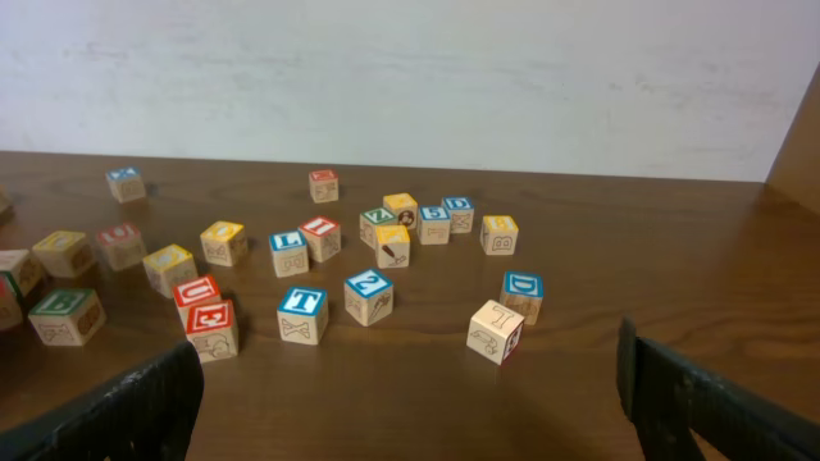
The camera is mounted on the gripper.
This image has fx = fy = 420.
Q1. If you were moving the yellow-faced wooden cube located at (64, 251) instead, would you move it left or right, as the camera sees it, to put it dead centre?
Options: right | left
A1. right

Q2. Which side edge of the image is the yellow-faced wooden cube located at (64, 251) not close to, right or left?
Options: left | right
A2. right

